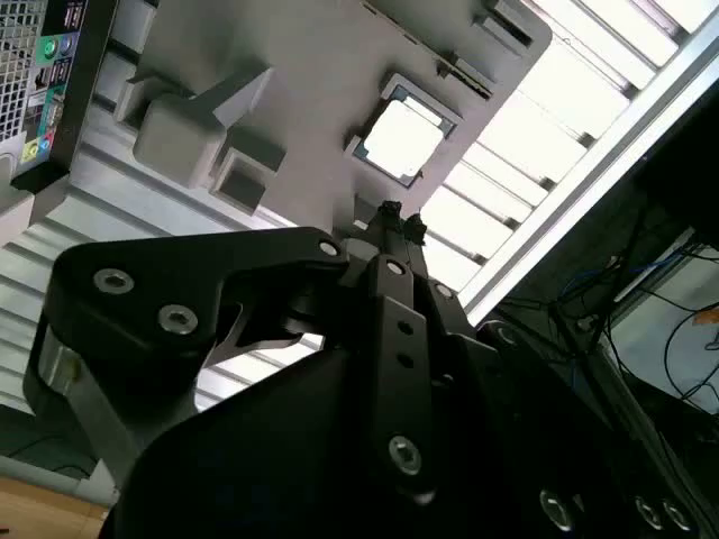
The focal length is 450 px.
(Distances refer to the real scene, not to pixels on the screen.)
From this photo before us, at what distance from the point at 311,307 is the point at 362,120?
224 mm

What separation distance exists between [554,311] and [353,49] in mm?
1192

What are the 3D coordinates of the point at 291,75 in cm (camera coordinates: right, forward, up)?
(-4.3, 29.2, 12.6)

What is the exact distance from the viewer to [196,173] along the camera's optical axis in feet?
0.60

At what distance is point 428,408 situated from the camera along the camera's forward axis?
75 mm

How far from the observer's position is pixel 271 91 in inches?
11.72

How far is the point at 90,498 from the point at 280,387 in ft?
3.35

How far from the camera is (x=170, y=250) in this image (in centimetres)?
8.8

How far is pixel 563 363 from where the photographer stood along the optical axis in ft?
3.74

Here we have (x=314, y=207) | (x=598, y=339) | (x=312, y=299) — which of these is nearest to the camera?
(x=312, y=299)

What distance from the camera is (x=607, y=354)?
1.15 metres

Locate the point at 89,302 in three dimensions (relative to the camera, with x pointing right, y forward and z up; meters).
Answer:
(-0.042, 0.069, -0.005)

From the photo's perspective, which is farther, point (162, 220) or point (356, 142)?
point (162, 220)

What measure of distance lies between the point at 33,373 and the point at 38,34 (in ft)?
0.79

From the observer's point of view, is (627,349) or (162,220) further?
(627,349)

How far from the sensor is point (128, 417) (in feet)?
0.22

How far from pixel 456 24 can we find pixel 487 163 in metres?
0.10

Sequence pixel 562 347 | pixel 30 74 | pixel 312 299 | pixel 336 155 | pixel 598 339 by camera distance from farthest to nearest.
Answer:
pixel 562 347 → pixel 598 339 → pixel 336 155 → pixel 30 74 → pixel 312 299

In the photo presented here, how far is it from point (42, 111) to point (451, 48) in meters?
0.26

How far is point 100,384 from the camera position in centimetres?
6.9

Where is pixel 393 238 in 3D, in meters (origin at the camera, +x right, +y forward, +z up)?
(0.012, 0.152, 0.010)

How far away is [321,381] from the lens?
0.257 feet

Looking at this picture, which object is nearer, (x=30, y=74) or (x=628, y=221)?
(x=30, y=74)
